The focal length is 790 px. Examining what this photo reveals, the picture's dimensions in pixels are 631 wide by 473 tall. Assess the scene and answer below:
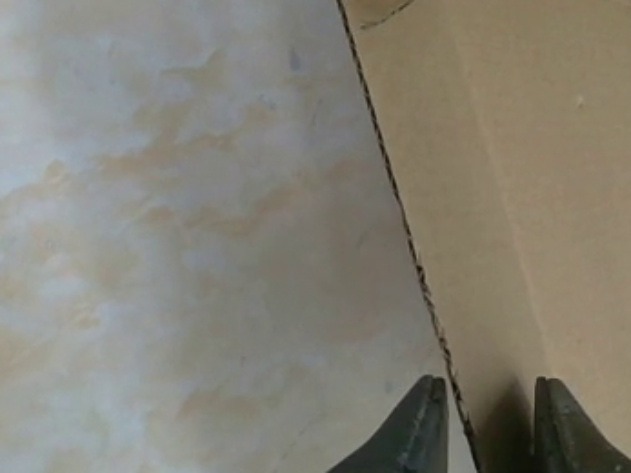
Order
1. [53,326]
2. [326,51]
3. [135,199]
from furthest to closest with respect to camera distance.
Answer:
[326,51]
[135,199]
[53,326]

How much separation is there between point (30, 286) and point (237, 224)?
0.076m

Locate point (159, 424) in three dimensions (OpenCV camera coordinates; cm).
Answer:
(-5.4, 6.7, 29.3)

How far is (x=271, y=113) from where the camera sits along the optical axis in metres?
0.341

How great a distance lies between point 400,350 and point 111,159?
13.8cm

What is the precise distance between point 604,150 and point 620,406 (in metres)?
0.077

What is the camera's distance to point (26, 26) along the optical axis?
30.5 cm

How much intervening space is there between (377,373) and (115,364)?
105 mm

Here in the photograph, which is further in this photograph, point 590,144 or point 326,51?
point 326,51

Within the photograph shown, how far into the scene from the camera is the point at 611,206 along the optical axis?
21.5 cm

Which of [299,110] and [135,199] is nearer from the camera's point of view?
[135,199]

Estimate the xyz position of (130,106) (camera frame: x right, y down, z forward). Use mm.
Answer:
(-66, -47, 315)

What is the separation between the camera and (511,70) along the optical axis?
0.196 m

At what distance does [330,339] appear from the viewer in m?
0.329

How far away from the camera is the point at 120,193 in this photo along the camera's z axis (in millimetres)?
306

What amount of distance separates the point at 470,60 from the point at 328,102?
0.575 feet

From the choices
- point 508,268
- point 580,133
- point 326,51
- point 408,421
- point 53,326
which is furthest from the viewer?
point 326,51

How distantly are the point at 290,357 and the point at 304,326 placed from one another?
1.4 centimetres

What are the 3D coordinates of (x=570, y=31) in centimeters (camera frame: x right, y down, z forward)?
(7.5, -6.1, 22.6)

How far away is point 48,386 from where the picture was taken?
28.1 centimetres

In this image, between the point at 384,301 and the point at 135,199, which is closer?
the point at 135,199

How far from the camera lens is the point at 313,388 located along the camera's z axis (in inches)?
12.68

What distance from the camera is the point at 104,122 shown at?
0.309 m
